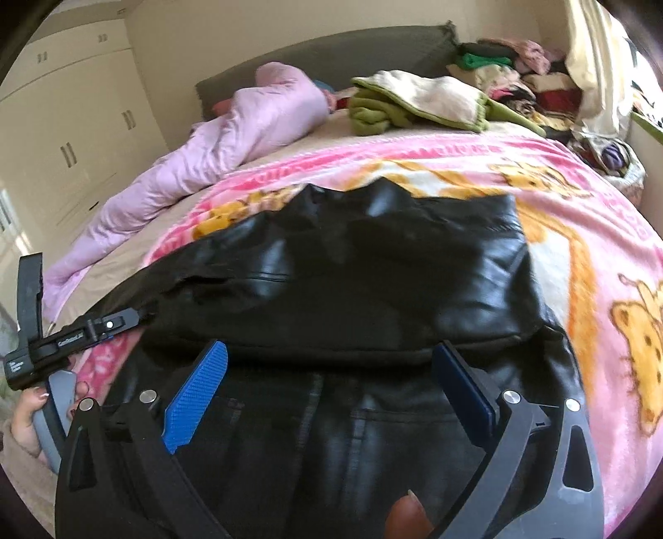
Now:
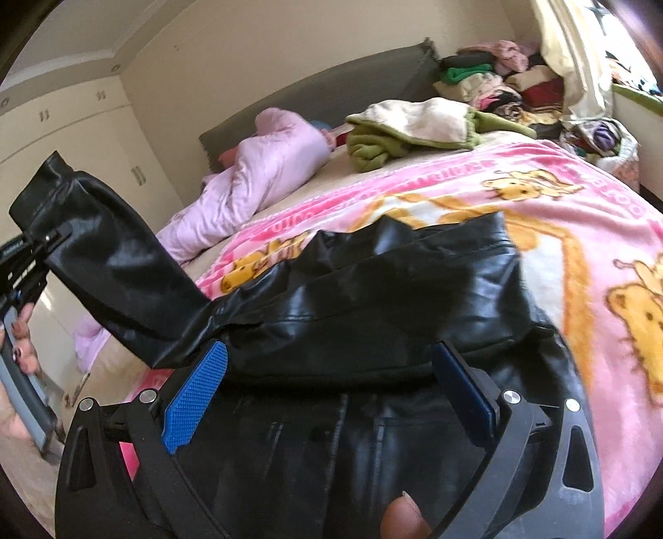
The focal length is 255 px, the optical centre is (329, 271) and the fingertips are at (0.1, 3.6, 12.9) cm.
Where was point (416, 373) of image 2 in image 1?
[408, 360]
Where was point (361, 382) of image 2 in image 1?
[339, 363]
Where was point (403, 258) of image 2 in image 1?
[401, 224]
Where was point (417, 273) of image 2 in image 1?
[416, 243]
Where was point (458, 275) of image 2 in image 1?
[463, 252]
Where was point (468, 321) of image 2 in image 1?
[472, 307]
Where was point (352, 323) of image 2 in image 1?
[334, 290]
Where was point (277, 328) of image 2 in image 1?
[246, 285]
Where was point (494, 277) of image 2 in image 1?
[503, 262]
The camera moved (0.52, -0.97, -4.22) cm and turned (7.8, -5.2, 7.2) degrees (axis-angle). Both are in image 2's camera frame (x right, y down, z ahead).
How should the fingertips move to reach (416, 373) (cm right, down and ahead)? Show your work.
Match in image 1: (408, 360)
Lens distortion: too large to triangulate
Depth ≈ 19.1 cm
Right of the camera ≈ 7.3 cm
Down from the camera ≈ 8.4 cm
From the fingertips = (right, down, depth) - fingertips = (7.3, 8.4, 19.1) - (0.1, 3.6, 12.9) = (7.2, 4.8, 6.2) cm
Would the fingertips close on that exact spot? no
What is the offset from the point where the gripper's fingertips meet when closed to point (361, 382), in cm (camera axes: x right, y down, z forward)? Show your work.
Match in image 1: (339, 363)
Lens distortion: too large to triangulate
Depth ≈ 20.9 cm
Right of the camera ≈ 2.9 cm
Down from the camera ≈ 9.8 cm
From the fingertips = (right, down, depth) - fingertips = (2.9, 9.8, 20.9) - (0.1, 3.6, 12.9) = (2.8, 6.2, 8.0) cm
Would the fingertips close on that exact spot? no
